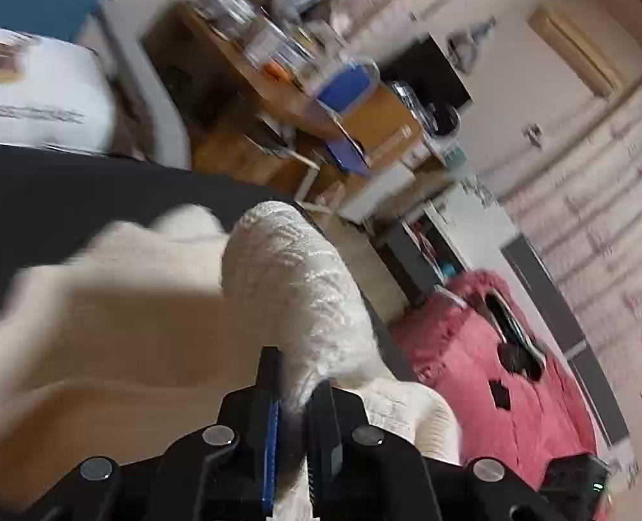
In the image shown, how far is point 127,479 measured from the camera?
0.214ft

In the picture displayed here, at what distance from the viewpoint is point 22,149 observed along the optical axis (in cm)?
28.7

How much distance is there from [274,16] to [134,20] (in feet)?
1.511

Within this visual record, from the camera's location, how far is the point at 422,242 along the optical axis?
8.268ft

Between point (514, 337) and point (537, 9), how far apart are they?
2.333 meters

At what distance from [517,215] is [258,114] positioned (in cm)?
211.7

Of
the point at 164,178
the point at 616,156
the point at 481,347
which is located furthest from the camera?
the point at 616,156

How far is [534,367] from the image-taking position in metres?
1.303

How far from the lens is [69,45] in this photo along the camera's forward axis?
531 mm

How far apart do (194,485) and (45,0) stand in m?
0.841

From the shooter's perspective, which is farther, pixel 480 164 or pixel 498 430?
pixel 480 164

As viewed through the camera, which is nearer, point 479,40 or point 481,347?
point 481,347

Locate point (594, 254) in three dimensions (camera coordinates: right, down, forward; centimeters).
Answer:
(185.2, -3.0, 219.9)

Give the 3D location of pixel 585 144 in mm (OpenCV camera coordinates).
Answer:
(1801, -762, 2151)

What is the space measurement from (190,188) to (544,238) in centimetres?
252.3

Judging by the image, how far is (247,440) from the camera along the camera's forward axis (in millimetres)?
79

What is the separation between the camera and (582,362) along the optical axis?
2.231 metres

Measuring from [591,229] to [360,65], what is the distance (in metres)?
1.878

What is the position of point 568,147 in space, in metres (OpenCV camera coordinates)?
(1.683, -0.747, 2.214)

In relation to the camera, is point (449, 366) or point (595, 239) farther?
point (595, 239)

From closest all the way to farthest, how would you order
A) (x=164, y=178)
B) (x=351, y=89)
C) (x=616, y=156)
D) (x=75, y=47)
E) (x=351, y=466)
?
(x=351, y=466)
(x=164, y=178)
(x=75, y=47)
(x=351, y=89)
(x=616, y=156)

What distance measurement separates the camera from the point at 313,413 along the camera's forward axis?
90 millimetres

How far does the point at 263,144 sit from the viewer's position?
1.136 metres
